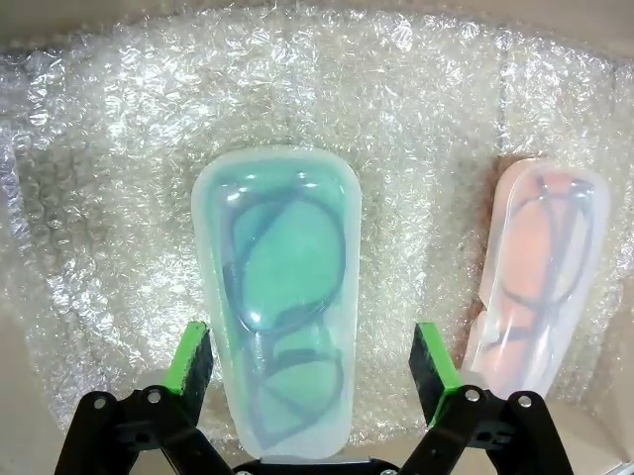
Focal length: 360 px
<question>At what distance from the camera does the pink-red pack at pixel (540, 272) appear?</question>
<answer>14.6 centimeters</answer>
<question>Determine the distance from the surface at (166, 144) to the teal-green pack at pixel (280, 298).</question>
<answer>8.0 centimeters</answer>
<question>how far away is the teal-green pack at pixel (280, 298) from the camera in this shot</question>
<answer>14.5 centimeters</answer>
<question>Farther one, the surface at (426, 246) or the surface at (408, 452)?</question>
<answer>the surface at (408, 452)</answer>
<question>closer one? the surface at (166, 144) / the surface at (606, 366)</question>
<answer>the surface at (166, 144)</answer>
